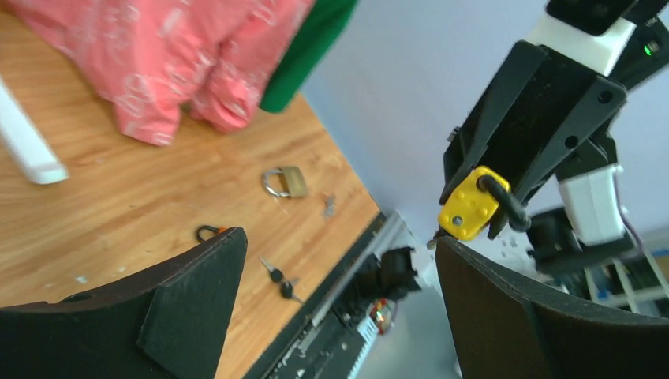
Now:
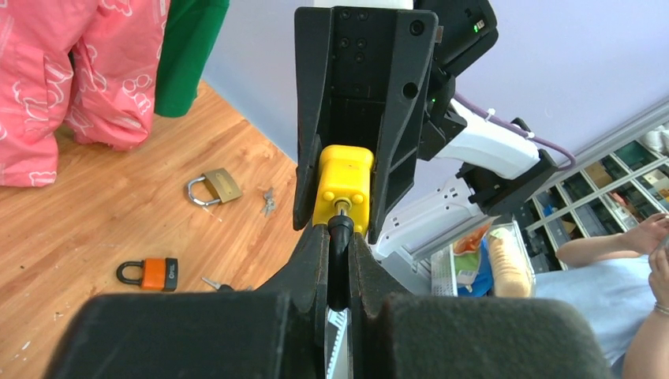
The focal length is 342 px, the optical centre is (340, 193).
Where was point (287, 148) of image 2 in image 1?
[354, 164]
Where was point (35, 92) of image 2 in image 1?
[183, 71]
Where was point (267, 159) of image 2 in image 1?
[336, 168]
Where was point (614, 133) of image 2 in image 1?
out of view
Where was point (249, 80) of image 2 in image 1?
[336, 95]
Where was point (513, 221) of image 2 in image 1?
[564, 288]
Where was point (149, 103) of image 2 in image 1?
[258, 96]
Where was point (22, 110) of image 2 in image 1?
[168, 83]
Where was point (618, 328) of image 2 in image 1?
out of view
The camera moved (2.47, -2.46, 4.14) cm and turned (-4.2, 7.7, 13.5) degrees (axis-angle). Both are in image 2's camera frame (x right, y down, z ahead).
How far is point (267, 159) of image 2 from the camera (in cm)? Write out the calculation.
In image 1: (336, 168)
Lens distortion: small
Corrected for the turn = (336, 168) rotated by (4.2, -7.7, -13.5) degrees = (281, 149)
Shift in x = 281 - 267 = 14 px
Pixels from centre = 281 - 340 = -59 px
Depth = (focal length * move right - pixels from centre * move ahead) / shift = (342 * 2.47 - (-59) * 4.14) / 14 = (844.74 - (-244.26)) / 14 = 1089 / 14 = 77.8 cm
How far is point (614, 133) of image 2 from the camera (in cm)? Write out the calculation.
In image 1: out of view, so can't triangulate
Estimated depth ≈ 69.4 cm
